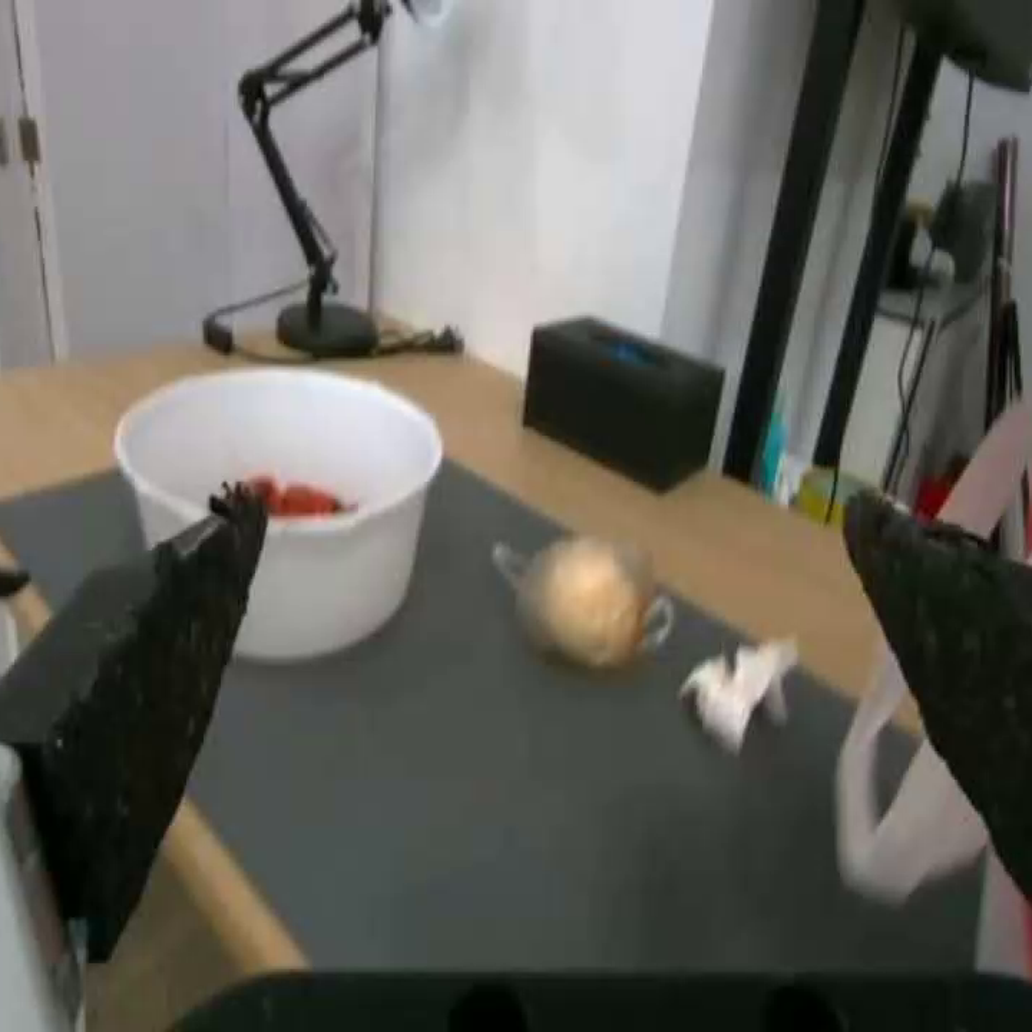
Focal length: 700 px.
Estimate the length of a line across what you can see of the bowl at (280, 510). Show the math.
Real size ≈ 21.7 cm
Opposite edges: (275, 370), (287, 658)
Size in the image = √((287 - 275)² + (658 - 370)²) = 288 px
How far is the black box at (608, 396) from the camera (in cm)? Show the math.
Real size ≈ 23.1 cm
Opposite edges: (529, 364), (712, 439)
Size in the image = √((712 - 529)² + (439 - 364)²) = 198 px
Distance from the camera = focal length × real size / size in the image = 700 × 23.1 / 198 = 81.7 cm
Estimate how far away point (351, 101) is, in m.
1.126
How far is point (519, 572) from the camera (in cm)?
58.2
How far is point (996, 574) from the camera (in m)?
0.093
